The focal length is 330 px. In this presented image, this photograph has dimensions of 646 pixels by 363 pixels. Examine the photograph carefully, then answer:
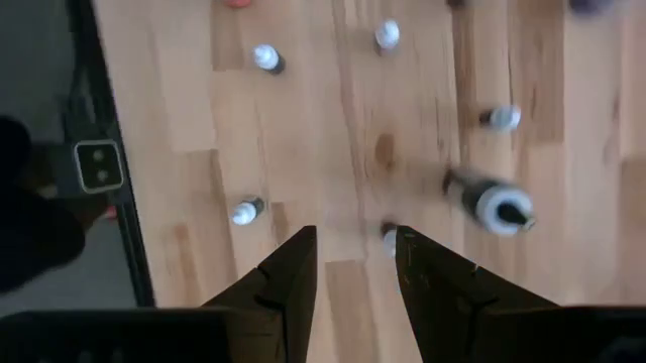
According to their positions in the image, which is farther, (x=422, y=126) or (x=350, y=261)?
(x=350, y=261)

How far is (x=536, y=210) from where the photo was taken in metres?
0.29

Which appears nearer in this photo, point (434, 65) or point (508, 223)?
point (508, 223)

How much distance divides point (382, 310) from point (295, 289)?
0.28 metres

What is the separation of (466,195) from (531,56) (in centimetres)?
14.1

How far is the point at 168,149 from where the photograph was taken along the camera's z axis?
31.1 cm

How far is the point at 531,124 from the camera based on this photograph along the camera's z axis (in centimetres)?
27.7

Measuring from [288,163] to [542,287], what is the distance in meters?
0.26

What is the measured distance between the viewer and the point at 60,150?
0.874 feet

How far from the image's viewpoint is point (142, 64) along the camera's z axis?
29.9 centimetres

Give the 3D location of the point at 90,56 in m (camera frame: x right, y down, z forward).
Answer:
(-0.220, -0.117, 0.301)

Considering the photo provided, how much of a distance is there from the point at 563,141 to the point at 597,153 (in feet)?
0.10

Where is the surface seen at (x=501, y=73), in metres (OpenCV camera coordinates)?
(0.147, -0.092, 0.273)

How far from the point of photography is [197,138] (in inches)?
12.07

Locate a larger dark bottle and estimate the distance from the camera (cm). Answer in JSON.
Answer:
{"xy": [492, 202], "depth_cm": 20.0}

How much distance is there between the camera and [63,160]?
26.6 centimetres

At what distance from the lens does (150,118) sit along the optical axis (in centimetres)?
30.7

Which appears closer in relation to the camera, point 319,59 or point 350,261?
point 319,59
